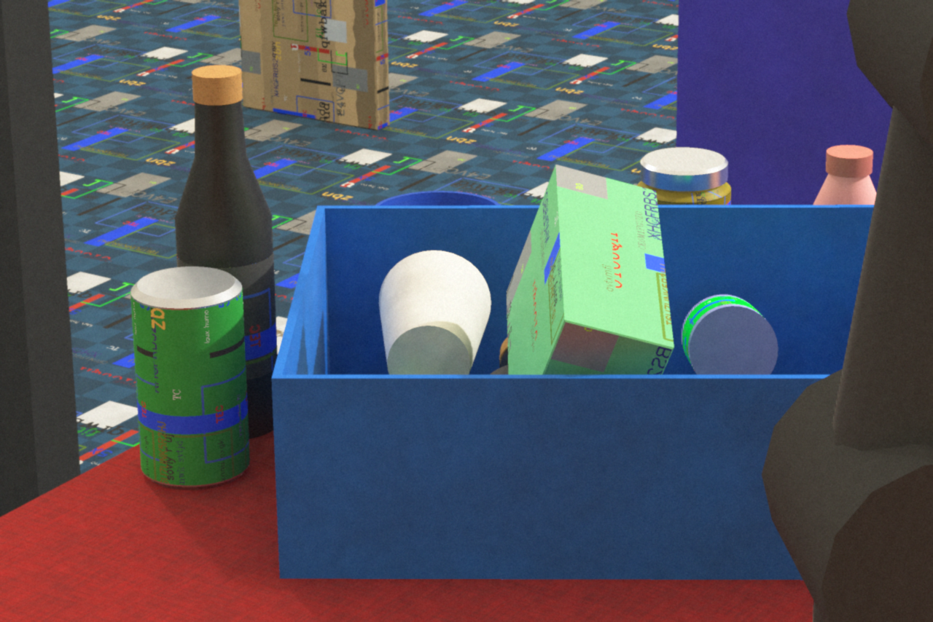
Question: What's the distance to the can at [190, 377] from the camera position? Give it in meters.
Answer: About 1.53 m

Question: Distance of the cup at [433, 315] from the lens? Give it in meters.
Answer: About 1.58 m

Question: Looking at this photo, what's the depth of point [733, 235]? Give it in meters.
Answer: About 1.67 m

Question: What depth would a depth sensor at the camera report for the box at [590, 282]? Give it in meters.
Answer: About 1.43 m

